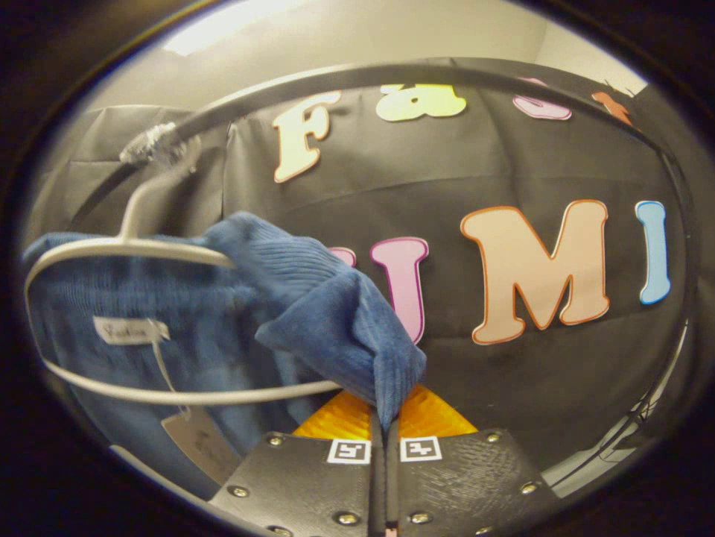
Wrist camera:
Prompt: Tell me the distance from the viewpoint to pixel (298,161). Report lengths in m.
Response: Estimated at 0.586 m.

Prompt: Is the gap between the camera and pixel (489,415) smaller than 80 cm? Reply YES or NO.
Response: YES

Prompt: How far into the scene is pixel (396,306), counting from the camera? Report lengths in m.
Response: Estimated at 0.488 m.

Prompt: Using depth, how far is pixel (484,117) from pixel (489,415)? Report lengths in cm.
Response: Straight line: 81.4 cm.

